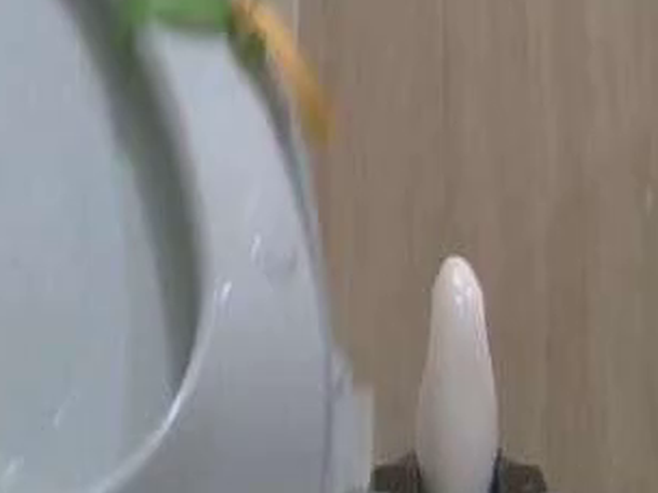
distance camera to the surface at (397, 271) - 0.82 meters
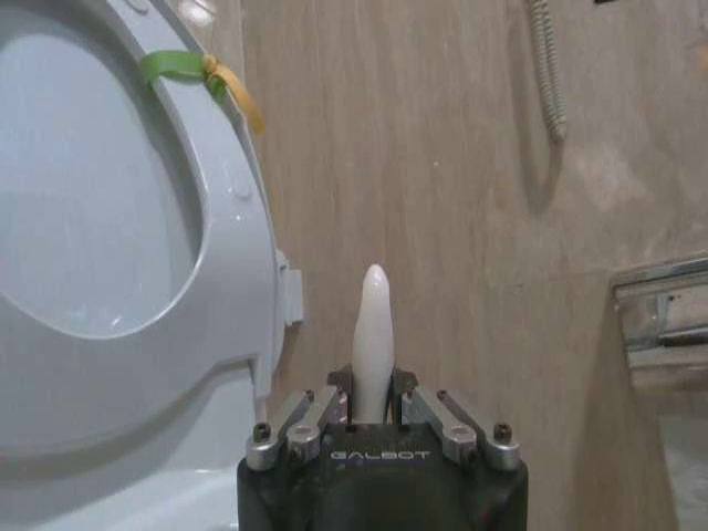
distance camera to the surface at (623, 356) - 0.49 meters
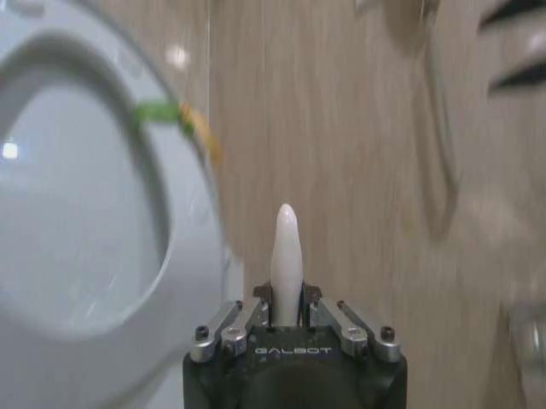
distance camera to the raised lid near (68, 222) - 0.34 meters
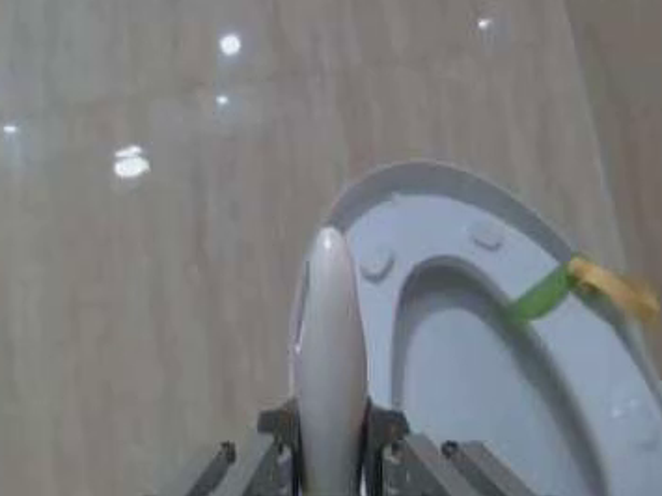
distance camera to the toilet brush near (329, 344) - 0.18 meters
